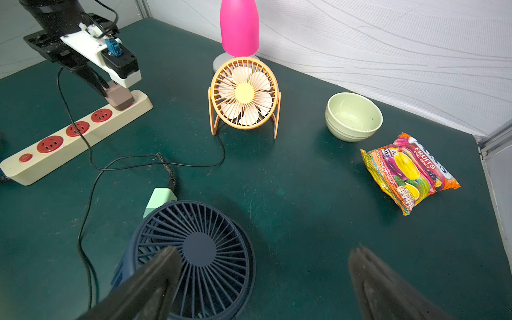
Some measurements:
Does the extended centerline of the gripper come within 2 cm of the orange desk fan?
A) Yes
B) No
B
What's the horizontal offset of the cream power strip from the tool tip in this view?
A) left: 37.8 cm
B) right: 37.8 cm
A
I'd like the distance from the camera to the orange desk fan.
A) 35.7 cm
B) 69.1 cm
A
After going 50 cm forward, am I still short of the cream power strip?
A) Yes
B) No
B
